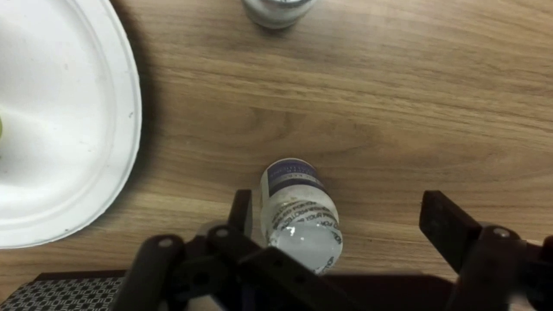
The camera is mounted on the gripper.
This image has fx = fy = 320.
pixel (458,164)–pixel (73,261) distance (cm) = 31.3
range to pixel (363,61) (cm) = 21.9
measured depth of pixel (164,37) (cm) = 20.7
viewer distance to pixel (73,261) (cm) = 25.2
